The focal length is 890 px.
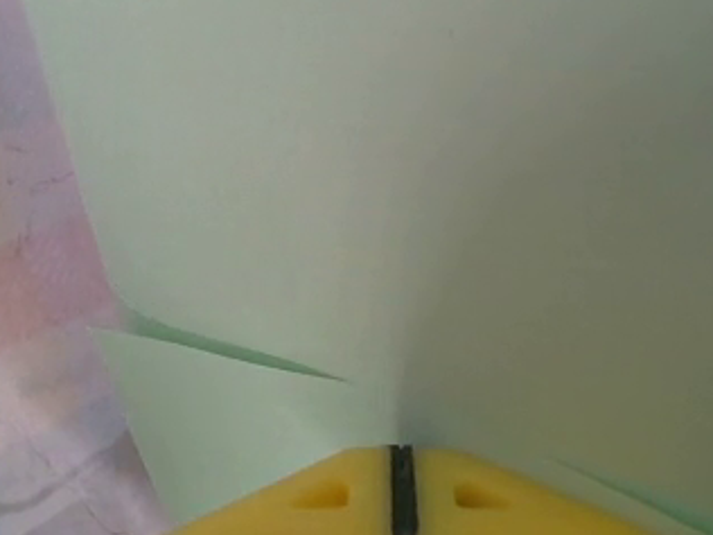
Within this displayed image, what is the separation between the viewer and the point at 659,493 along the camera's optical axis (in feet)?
0.235

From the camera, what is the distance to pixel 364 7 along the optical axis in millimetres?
74

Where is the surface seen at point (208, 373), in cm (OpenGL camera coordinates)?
(-2.1, -1.5, -12.8)

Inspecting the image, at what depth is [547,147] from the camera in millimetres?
65

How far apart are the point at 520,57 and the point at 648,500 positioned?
0.037 m

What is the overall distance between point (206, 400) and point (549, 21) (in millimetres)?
88

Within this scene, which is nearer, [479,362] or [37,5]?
[479,362]

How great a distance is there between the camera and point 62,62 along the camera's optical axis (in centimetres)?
12.6

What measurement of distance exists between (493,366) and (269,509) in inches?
0.90

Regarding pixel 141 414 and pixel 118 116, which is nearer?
pixel 118 116

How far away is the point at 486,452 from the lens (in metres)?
0.087

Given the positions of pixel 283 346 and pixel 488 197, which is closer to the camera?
pixel 488 197

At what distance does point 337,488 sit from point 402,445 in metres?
0.012

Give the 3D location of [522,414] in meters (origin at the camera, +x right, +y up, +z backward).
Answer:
(0.015, -0.013, -0.081)

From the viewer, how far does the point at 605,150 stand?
0.201ft

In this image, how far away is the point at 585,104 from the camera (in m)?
0.061

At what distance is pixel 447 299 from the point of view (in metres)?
0.082

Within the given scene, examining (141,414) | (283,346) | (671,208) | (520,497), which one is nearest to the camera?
(671,208)

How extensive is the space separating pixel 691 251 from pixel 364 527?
1.37 inches

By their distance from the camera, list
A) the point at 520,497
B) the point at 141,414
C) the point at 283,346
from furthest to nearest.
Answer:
the point at 141,414, the point at 283,346, the point at 520,497

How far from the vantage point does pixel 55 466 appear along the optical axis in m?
0.223

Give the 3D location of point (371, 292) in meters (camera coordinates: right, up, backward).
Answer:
(0.002, -0.002, -0.091)
